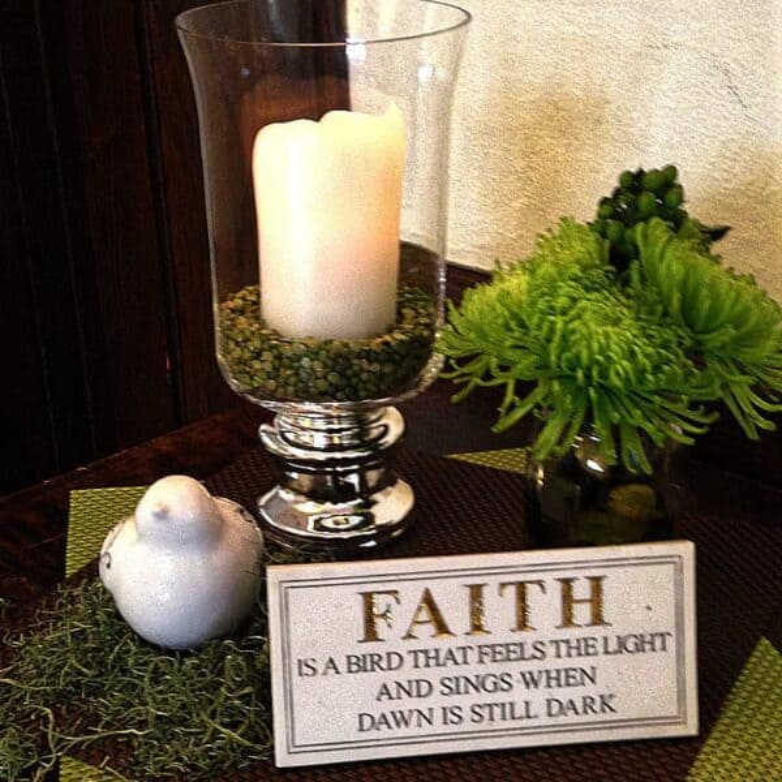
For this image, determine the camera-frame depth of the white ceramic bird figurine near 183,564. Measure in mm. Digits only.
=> 852
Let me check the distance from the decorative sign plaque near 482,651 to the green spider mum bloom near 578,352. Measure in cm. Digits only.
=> 13.8
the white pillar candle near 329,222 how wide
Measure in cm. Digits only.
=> 7.0
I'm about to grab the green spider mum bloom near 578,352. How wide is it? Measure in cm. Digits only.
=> 12.1
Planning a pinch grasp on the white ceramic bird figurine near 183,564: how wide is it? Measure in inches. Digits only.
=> 2.9
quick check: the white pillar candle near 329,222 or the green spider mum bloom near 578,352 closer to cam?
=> green spider mum bloom
